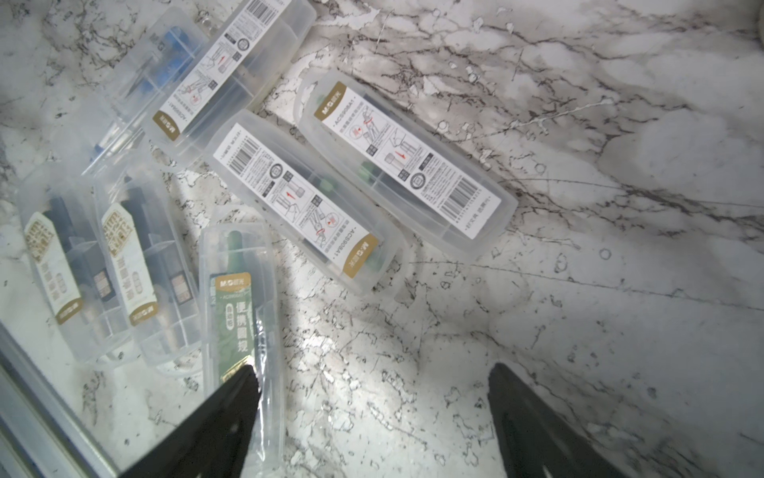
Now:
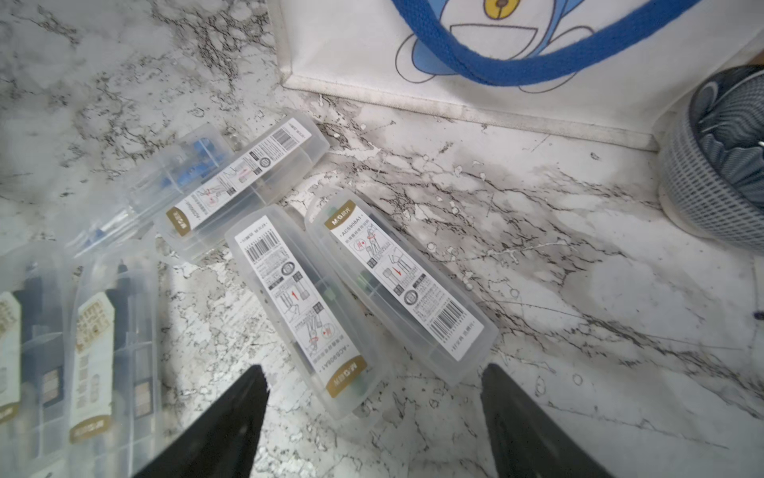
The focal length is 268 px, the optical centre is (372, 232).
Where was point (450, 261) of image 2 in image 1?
[465, 140]
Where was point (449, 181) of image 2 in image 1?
[465, 40]
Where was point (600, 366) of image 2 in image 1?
[634, 239]
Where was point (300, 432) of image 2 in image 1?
[318, 315]
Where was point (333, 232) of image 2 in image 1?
[325, 122]
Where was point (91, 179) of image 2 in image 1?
[78, 95]
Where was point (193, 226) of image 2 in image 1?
[182, 129]
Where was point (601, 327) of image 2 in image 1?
[643, 197]
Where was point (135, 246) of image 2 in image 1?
[134, 157]
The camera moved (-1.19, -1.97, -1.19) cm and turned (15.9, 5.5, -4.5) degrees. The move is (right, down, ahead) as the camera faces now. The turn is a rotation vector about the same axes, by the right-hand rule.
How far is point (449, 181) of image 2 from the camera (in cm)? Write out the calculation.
Same point in image 1: (465, 40)
Lens distortion: small, but non-square pixels can throw off triangulation
Estimated depth ≈ 20.6 cm
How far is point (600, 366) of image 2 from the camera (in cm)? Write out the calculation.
Same point in image 1: (634, 239)
Lens distortion: small, but non-square pixels can throw off triangulation
Estimated depth ≈ 15.8 cm
